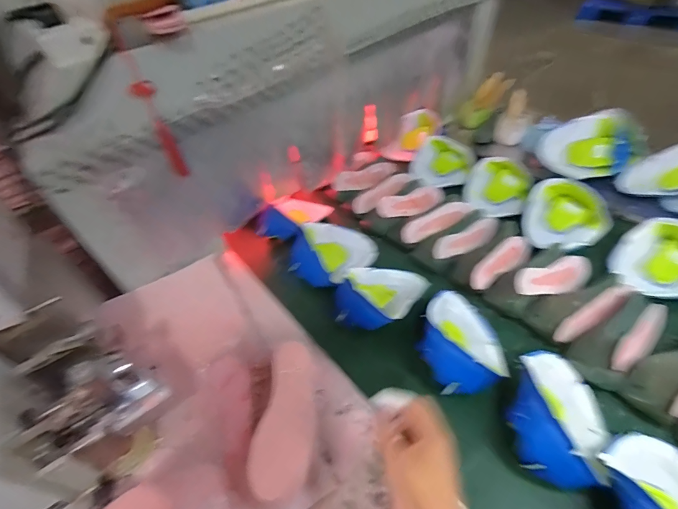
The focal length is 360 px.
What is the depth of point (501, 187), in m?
0.901
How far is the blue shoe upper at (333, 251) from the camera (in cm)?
84.7
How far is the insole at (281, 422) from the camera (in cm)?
51.6
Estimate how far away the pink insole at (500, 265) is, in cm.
77.1
